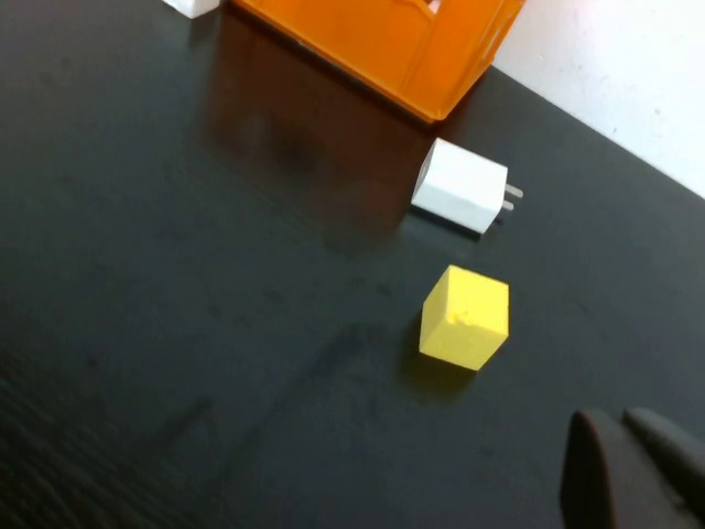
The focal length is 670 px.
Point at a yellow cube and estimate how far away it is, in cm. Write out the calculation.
Position in the image: (465, 315)
Edge pixels: (451, 364), (480, 275)
Size in the image = √((480 − 451)² + (364 − 275)²) = 94 px
Actual size ≈ 5.1 cm
Depth = focal length × actual size / size in the image = 670 × 5.1 / 94 = 36.4 cm
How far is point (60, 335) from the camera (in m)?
0.30
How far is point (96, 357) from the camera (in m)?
0.30
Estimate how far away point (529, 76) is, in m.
0.59
